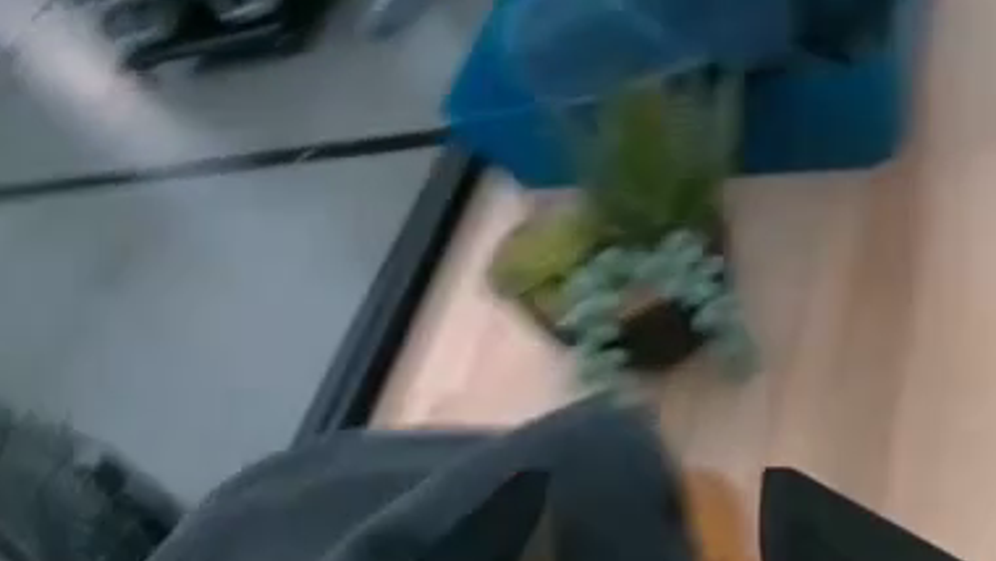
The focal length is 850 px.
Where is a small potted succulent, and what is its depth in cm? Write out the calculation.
Location: (609, 263)
Edge pixels: (609, 98), (626, 378)
Apparent span = √((626 − 609)² + (378 − 98)²) = 281 px
Actual span ≈ 11.8 cm
Depth = focal length × actual span ÷ apparent span = 850 × 11.8 ÷ 281 = 35.7 cm
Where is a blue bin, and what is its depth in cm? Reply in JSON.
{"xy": [829, 108], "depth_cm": 39.0}
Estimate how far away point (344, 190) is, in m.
2.259
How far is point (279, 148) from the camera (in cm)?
255.3
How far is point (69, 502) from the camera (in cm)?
121.6
